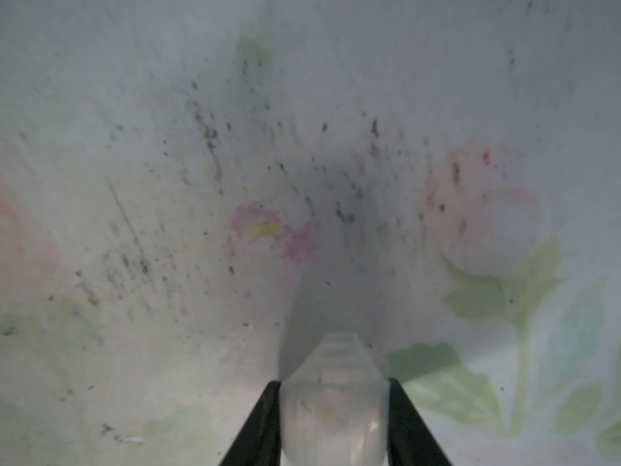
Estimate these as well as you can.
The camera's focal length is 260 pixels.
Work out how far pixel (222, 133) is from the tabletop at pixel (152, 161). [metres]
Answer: 0.023
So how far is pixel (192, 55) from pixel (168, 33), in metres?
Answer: 0.007
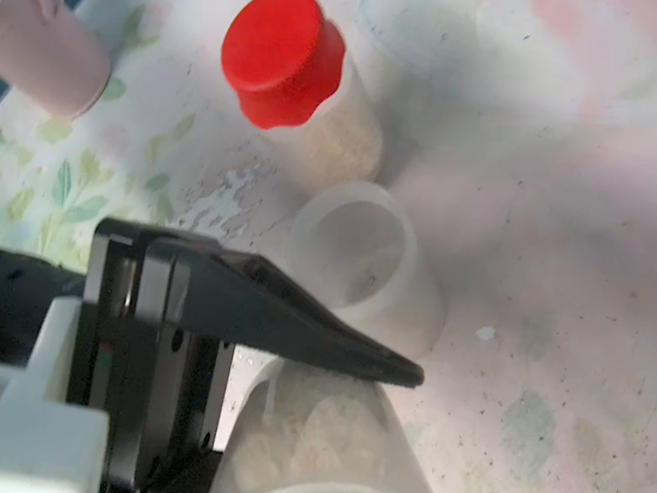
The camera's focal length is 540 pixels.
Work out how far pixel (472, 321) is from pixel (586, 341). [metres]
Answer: 0.069
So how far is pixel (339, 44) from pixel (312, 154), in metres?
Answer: 0.062
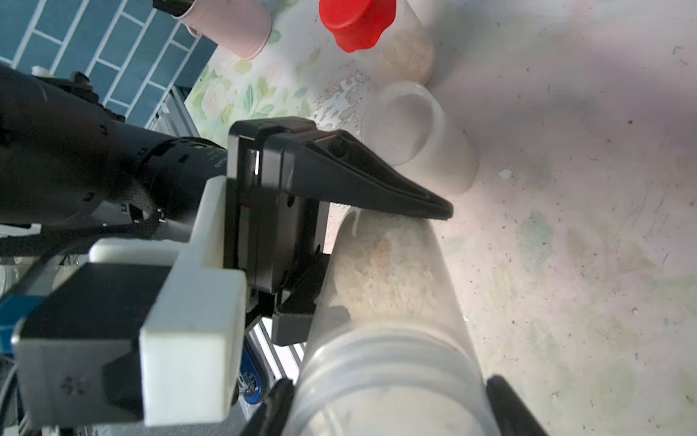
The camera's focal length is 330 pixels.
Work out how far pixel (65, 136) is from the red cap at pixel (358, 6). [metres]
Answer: 0.222
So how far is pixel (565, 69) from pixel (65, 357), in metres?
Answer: 0.373
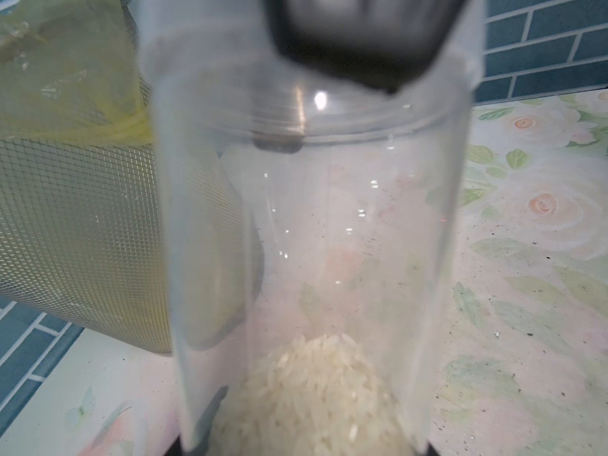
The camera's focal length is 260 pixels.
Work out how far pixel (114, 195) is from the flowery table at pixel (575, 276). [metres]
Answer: 0.397
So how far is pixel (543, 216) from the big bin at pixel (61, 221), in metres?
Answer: 0.445
